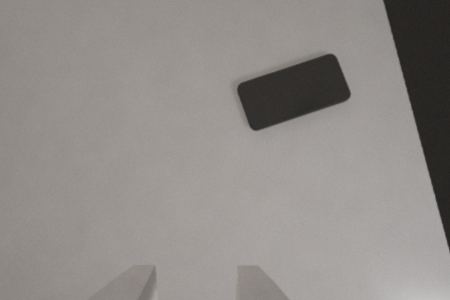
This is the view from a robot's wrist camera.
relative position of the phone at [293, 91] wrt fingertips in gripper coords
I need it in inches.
4.1 inches to the right, 3.1 inches up and 11.5 inches forward to get there.

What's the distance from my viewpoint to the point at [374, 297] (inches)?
13.6 inches.

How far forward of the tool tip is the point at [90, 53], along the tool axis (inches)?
Something like 12.9 inches.

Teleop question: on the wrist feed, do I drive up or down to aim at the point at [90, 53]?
Go up to aim at the point at [90, 53].

